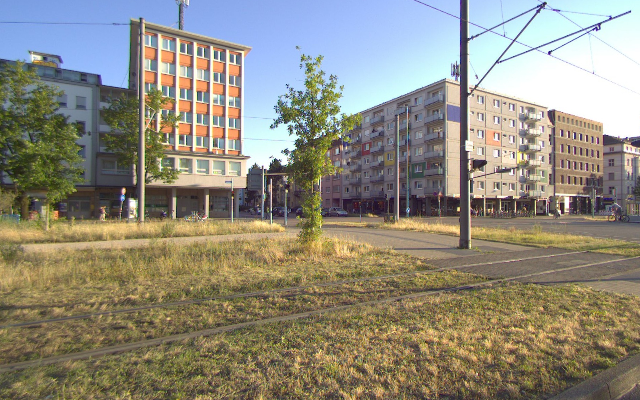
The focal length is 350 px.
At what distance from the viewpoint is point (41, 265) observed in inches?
298

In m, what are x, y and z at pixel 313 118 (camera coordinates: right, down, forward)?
(-0.18, -2.21, 9.89)

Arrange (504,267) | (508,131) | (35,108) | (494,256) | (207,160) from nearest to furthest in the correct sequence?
(504,267)
(494,256)
(35,108)
(207,160)
(508,131)

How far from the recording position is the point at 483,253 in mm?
10300

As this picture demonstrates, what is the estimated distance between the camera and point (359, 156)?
247ft

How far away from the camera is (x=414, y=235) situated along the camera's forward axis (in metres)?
14.5

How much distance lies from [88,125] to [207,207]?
17923mm

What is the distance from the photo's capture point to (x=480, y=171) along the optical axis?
59.0 meters

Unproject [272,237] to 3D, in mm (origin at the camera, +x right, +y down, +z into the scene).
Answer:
(-1770, 1335, 12994)

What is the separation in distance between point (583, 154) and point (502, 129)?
29.8 metres

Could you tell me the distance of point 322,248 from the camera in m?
10.2

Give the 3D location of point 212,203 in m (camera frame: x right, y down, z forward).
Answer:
(-16.05, 0.42, 52.50)

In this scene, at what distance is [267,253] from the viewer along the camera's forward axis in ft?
30.7

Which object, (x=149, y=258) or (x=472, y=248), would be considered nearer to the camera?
(x=149, y=258)

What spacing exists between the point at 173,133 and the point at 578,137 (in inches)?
3195

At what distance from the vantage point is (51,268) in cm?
801

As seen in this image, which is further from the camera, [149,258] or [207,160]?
[207,160]

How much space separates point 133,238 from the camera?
1378 centimetres

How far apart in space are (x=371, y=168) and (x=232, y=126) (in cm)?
3272

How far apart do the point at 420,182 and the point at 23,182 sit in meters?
53.1

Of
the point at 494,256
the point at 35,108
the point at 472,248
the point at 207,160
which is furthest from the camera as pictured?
the point at 207,160

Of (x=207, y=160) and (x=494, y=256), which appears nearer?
(x=494, y=256)

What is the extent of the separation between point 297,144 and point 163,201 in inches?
1745
